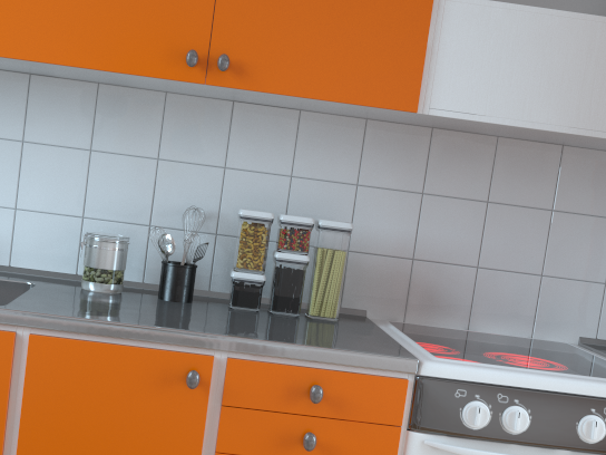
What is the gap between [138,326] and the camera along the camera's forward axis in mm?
2081

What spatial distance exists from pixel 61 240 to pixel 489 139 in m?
1.23

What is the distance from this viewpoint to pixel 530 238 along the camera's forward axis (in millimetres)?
2854

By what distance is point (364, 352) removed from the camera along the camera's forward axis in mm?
2139

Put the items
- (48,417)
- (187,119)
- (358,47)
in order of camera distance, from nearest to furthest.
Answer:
(48,417) → (358,47) → (187,119)

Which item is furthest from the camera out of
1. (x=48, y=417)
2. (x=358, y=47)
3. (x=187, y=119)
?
(x=187, y=119)

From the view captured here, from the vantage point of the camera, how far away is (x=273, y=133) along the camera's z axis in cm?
276

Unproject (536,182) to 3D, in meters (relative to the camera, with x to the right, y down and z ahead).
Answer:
(0.65, -0.12, 2.85)

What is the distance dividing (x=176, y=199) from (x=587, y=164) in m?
1.16

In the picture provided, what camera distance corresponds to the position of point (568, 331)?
288 centimetres

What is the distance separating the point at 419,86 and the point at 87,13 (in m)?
0.81

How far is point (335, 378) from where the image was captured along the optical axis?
213cm

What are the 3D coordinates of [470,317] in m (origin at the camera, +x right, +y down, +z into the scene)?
(0.48, 0.26, 2.85)

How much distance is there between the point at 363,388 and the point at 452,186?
34.4 inches

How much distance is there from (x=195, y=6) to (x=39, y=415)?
102 cm

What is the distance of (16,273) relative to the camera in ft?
8.80

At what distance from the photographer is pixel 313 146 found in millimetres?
2774

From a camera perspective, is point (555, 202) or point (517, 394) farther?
point (555, 202)

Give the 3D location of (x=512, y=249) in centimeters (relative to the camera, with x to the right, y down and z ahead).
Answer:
(59, 6, 285)

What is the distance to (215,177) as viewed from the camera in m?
2.75

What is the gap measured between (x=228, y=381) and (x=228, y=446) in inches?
5.6

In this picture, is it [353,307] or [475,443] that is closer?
[475,443]

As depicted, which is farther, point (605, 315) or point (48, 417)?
point (605, 315)
